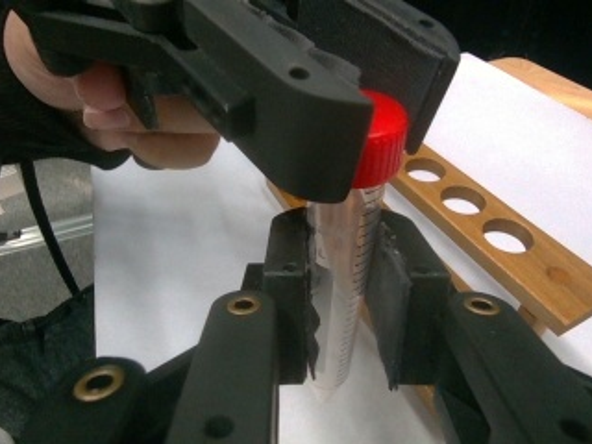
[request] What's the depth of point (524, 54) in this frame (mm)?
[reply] 1359
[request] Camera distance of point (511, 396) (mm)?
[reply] 50
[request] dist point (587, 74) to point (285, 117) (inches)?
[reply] 63
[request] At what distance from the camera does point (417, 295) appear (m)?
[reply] 0.07
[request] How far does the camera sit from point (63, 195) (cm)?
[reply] 139
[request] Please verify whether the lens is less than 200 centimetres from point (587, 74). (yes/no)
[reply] Yes
